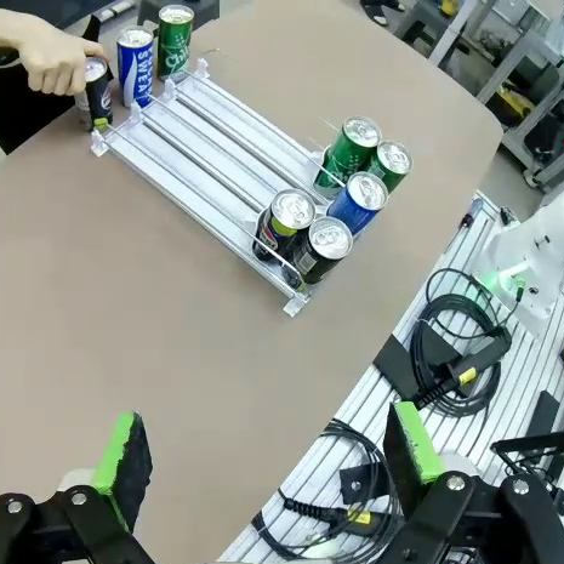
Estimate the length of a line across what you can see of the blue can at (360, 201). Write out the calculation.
Real size ≈ 4.5 cm
Opposite edges: (344, 189), (375, 213)
Size in the image = √((375 - 344)² + (213 - 189)²) = 39 px
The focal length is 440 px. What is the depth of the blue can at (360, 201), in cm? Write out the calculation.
Depth = focal length · real size / size in the image = 440 · 4.5 / 39 = 50.8 cm
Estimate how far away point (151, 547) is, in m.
0.45
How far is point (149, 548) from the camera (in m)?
0.45
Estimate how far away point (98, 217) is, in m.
0.57
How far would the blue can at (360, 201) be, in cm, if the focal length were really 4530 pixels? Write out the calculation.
Depth = focal length · real size / size in the image = 4530 · 4.5 / 39 = 522.7 cm
